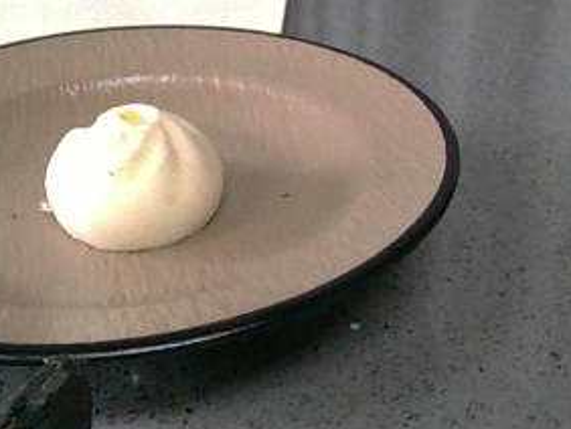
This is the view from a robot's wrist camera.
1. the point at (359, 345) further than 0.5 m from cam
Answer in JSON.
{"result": false}
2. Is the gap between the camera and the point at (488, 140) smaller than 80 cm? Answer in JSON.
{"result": true}
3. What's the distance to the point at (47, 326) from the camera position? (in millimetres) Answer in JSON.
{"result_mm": 211}
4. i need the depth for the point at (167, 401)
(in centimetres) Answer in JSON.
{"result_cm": 24.2}
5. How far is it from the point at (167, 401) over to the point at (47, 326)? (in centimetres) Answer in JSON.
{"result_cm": 4.8}
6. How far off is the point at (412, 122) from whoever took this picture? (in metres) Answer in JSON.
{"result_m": 0.298}
